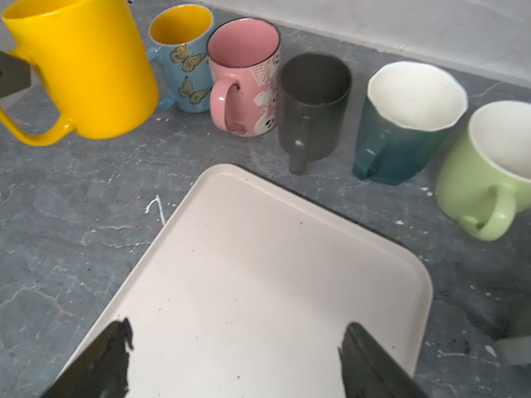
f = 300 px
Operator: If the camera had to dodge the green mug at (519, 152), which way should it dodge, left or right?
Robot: left
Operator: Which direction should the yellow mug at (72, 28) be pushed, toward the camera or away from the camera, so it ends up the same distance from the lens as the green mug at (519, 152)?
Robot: away from the camera
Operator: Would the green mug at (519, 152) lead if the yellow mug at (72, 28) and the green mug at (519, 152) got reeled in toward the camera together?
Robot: no
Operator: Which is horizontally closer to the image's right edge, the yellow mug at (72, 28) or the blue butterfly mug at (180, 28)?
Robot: the blue butterfly mug
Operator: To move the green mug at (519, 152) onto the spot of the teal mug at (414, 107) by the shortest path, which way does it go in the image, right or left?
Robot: left
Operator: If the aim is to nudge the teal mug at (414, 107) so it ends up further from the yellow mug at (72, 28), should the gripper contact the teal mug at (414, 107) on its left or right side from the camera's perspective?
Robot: left
